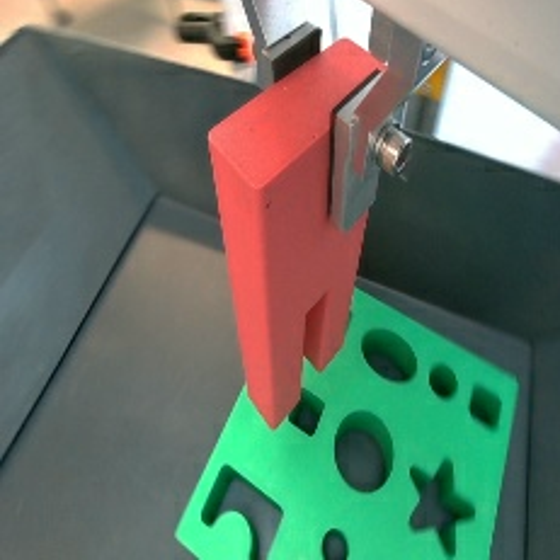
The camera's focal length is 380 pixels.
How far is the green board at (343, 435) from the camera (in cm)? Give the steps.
Physical size ≈ 24.0 cm
Endpoints: (232, 416), (502, 464)
Apparent size = √((502 − 232)² + (464 − 416)²) = 274 px
Depth = focal length × physical size / apparent size = 380 × 24.0 / 274 = 33.3 cm
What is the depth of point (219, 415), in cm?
39.8
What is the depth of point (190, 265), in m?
0.477
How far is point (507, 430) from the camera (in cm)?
33.7
